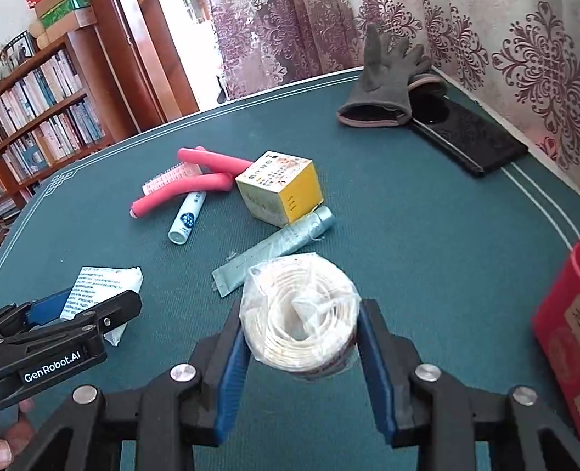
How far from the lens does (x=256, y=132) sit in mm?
433

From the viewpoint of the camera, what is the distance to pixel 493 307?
0.178m

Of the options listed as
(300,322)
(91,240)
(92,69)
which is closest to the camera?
(300,322)

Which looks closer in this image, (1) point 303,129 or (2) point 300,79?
(1) point 303,129

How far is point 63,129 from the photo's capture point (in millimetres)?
1258

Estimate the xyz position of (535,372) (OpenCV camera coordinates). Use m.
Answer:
(0.134, 0.078, 0.139)

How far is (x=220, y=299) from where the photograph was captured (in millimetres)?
248

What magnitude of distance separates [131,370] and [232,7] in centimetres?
54.4

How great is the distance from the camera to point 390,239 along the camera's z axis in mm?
244

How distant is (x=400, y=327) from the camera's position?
0.628 ft

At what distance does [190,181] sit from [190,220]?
0.147ft

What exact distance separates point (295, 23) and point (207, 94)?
8.838 ft

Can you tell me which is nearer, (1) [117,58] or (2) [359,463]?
(2) [359,463]

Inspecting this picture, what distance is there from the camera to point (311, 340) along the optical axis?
99mm

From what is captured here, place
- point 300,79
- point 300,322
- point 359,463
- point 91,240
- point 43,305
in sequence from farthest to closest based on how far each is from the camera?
point 300,79 > point 91,240 > point 43,305 > point 359,463 > point 300,322

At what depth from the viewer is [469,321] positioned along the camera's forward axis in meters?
0.177

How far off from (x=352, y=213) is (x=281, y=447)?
0.188m

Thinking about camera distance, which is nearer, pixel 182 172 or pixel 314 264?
pixel 314 264

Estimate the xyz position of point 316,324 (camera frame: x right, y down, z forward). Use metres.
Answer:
(0.008, 0.027, 0.101)

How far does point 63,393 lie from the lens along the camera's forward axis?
0.695 ft

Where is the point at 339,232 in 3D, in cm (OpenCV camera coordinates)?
(3.9, -0.2, 26.4)

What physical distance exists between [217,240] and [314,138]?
0.172 metres

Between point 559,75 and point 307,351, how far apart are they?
0.362 metres
